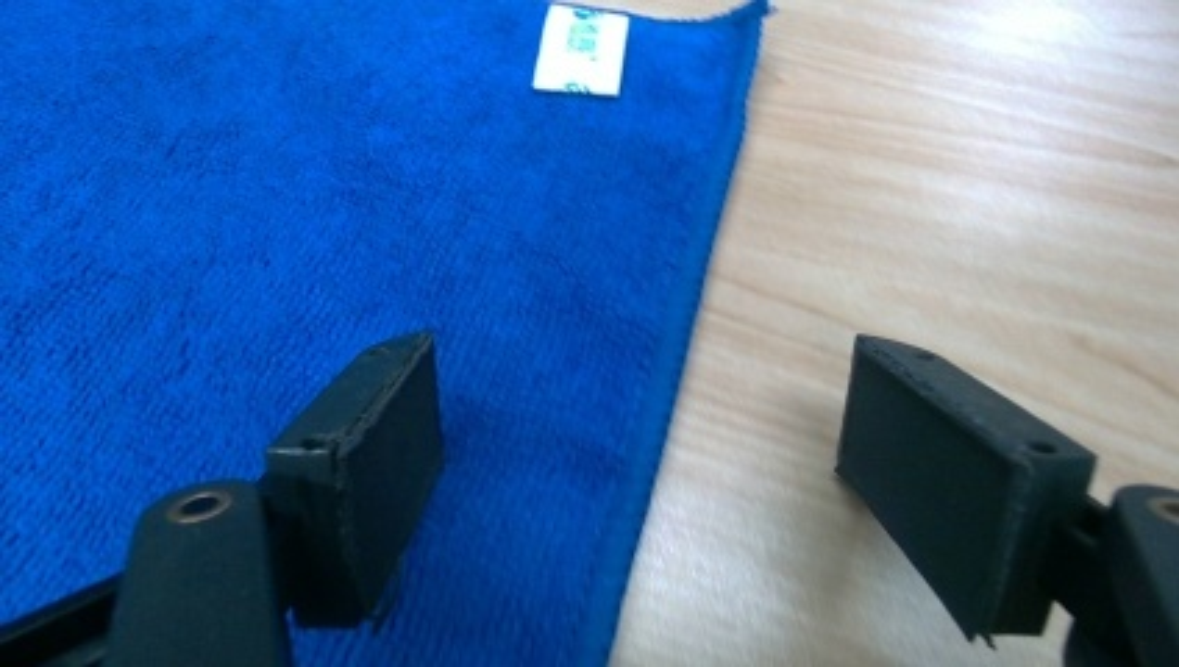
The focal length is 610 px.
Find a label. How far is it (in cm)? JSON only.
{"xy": [582, 51], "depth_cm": 15.2}
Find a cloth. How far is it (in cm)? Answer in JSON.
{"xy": [209, 209], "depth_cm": 12.8}
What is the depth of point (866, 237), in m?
0.129
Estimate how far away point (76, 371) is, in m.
0.110
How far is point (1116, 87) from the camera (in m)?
0.152
